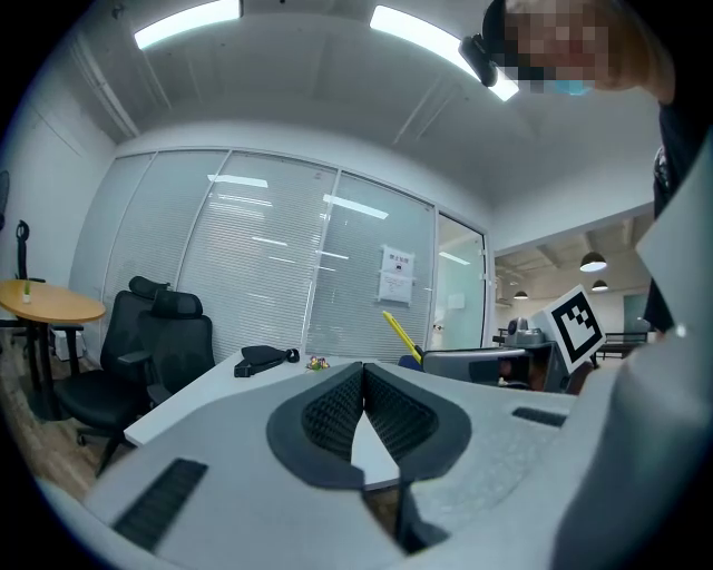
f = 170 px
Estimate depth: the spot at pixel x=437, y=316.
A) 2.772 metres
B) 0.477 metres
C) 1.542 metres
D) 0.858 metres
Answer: C)
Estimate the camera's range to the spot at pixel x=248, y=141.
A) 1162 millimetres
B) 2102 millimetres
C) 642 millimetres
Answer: A)
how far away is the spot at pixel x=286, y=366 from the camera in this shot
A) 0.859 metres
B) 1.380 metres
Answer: A)
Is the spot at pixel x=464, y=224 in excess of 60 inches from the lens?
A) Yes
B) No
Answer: A)
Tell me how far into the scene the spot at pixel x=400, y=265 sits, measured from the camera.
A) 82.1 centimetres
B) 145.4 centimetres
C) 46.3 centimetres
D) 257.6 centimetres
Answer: B)
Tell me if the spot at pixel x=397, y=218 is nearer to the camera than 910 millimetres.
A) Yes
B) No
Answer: B)
